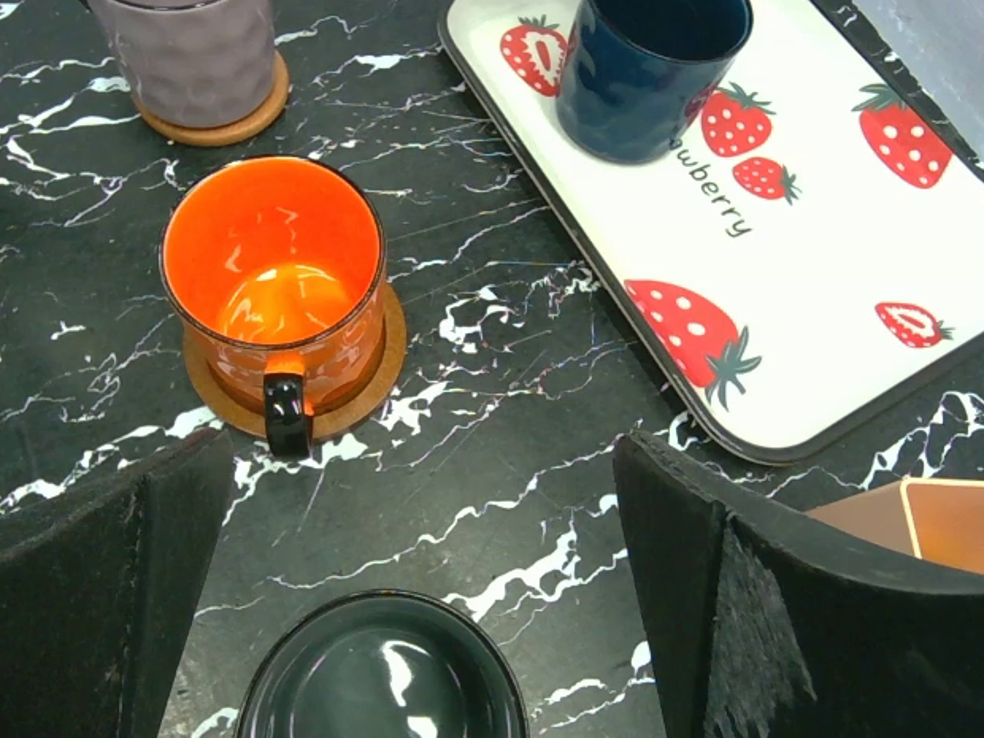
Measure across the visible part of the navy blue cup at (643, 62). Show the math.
True span ≈ 8.3 cm
Endpoints: (569, 47), (721, 79)
Apparent span = √((721 - 569)² + (79 - 47)²) = 155 px
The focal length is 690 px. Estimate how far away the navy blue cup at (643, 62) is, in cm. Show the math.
Distance from the camera = focal length · true span / apparent span = 690 · 8.3 / 155 = 36.9 cm
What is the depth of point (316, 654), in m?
0.290
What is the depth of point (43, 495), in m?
0.312
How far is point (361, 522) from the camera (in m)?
0.323
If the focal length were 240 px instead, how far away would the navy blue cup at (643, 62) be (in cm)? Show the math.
Distance from the camera = focal length · true span / apparent span = 240 · 8.3 / 155 = 12.9 cm
